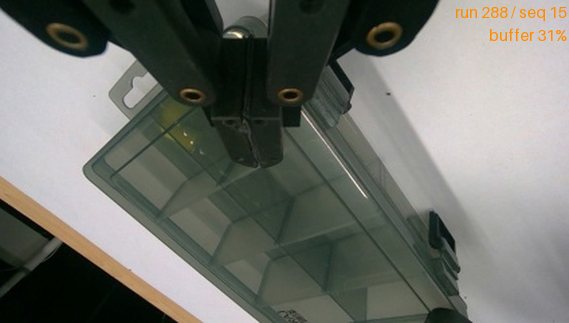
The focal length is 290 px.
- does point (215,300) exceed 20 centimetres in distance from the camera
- Yes.
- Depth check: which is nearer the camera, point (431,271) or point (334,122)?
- Point (334,122).
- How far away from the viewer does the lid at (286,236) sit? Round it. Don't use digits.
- Seventeen centimetres.
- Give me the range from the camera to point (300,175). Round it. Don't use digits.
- Eighteen centimetres.
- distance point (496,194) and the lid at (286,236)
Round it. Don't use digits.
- Twelve centimetres.
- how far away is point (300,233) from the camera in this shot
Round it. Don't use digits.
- Sixteen centimetres.
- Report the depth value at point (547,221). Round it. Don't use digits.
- Sixteen centimetres.
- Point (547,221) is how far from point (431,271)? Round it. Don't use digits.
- Eight centimetres.
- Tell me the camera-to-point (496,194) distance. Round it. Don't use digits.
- Sixteen centimetres.
